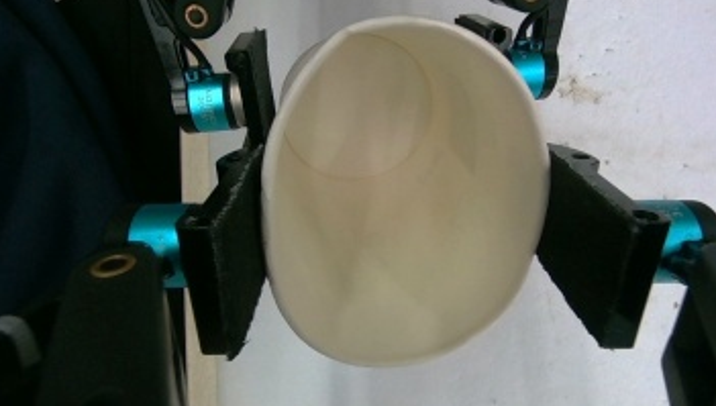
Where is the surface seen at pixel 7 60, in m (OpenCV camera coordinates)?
(-0.178, -0.073, 0.227)

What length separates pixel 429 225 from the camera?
0.118 m

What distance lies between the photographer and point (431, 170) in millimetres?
128

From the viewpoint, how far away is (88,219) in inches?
9.54

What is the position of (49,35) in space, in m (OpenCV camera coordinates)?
(-0.179, -0.097, 0.259)

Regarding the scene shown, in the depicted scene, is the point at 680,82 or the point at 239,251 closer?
the point at 239,251

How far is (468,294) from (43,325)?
0.080m

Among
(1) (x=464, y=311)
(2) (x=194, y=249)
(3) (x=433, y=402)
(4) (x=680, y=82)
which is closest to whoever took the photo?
(2) (x=194, y=249)

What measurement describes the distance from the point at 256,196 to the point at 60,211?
0.201m

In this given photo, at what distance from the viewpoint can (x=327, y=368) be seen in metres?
0.182

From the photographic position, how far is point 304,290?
95 mm

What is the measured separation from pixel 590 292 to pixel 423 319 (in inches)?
1.43

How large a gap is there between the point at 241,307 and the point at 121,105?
0.268 metres

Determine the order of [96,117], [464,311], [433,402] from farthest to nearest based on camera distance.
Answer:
[96,117]
[433,402]
[464,311]

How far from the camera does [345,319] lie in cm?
9.9

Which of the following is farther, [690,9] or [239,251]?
[690,9]

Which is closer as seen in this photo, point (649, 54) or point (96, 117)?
point (649, 54)

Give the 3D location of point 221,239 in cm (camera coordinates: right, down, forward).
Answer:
(-2.1, 0.6, 7.0)

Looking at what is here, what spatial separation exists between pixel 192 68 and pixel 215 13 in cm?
1.6

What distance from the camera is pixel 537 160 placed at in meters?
0.091

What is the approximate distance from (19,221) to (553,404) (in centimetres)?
26.0

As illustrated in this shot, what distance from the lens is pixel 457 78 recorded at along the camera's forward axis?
0.105 metres

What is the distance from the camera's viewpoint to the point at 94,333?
55 mm
